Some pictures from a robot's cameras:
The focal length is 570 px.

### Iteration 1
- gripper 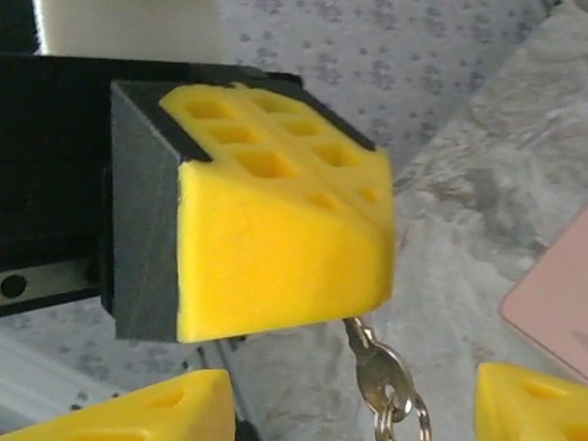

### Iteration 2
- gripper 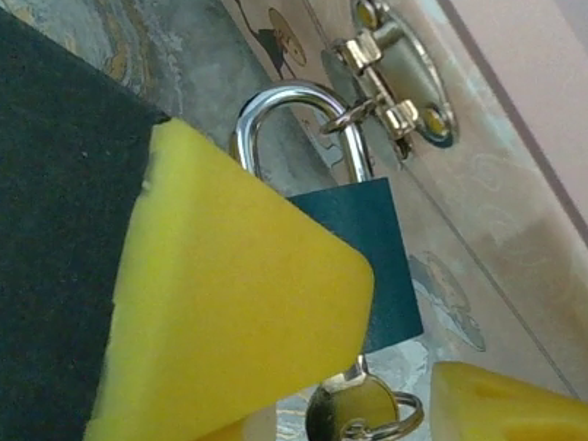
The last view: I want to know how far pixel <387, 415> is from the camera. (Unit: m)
approx. 0.092 m
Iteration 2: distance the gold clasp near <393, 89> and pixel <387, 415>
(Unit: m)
approx. 0.051 m
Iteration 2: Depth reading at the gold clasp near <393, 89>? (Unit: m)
approx. 0.083 m
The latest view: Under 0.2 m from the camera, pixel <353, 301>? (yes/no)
yes
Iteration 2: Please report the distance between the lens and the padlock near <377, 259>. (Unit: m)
approx. 0.089 m
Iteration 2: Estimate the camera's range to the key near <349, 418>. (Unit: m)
approx. 0.091 m
